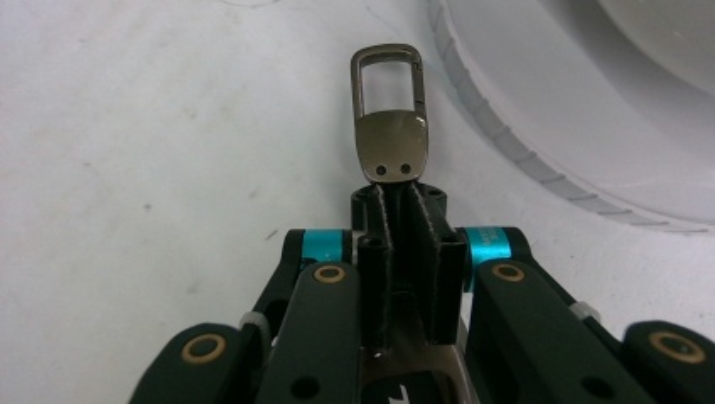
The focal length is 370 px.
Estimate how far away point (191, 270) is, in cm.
12.3
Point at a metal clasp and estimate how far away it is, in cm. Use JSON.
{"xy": [390, 130], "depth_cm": 9.1}
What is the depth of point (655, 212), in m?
0.10
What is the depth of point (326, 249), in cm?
8.5
